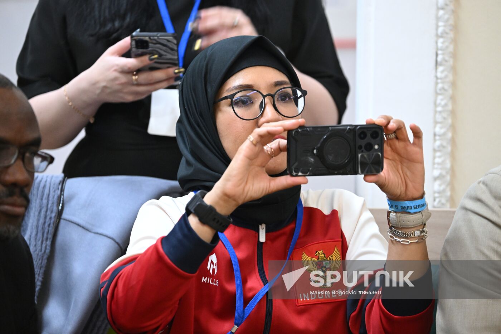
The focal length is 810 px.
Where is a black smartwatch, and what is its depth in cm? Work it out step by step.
Position in the image: (207, 212)
Opposite edges: (190, 199), (226, 228)
Span in the image = √((226 - 190)² + (228 - 199)²) = 46 px
Actual span ≈ 7.2 cm
Distance = focal length × actual span / span in the image = 810 × 7.2 / 46 = 126.8 cm
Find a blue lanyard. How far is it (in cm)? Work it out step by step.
Position in the image: (266, 287)
Opposite edges: (228, 333), (300, 199)
Span in the image = √((300 - 228)² + (333 - 199)²) = 152 px
Actual span ≈ 26.0 cm
Distance = focal length × actual span / span in the image = 810 × 26.0 / 152 = 138.6 cm
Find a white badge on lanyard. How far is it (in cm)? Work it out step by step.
Position in the image: (164, 112)
Opposite edges: (160, 135), (168, 89)
Span in the image = √((168 - 160)² + (135 - 89)²) = 47 px
Actual span ≈ 10.4 cm
Distance = focal length × actual span / span in the image = 810 × 10.4 / 47 = 179.2 cm
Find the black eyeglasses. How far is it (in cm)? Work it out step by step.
Position in the image: (256, 102)
Opposite edges: (216, 102), (303, 101)
Span in the image = √((303 - 216)² + (102 - 101)²) = 87 px
Actual span ≈ 15.5 cm
Distance = focal length × actual span / span in the image = 810 × 15.5 / 87 = 144.3 cm
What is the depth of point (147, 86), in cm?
175.7
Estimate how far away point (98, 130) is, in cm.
184.0
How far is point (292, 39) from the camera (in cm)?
189.7
